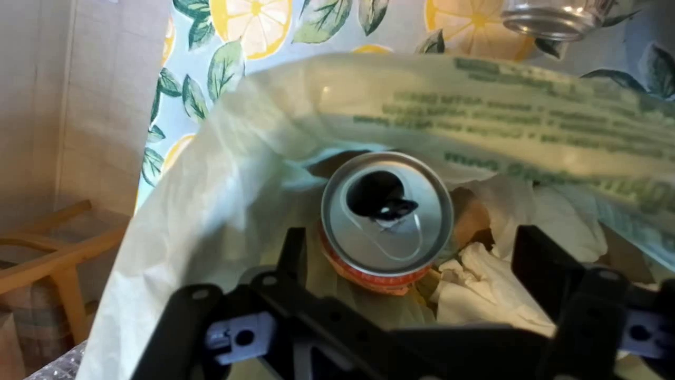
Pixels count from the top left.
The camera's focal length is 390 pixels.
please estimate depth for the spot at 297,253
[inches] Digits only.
5.2
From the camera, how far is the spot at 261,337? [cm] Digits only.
11.5
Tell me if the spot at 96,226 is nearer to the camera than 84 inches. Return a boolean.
True
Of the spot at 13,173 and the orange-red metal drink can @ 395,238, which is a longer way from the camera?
spot at 13,173
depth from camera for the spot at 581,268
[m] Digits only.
0.124
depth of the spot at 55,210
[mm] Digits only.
1407
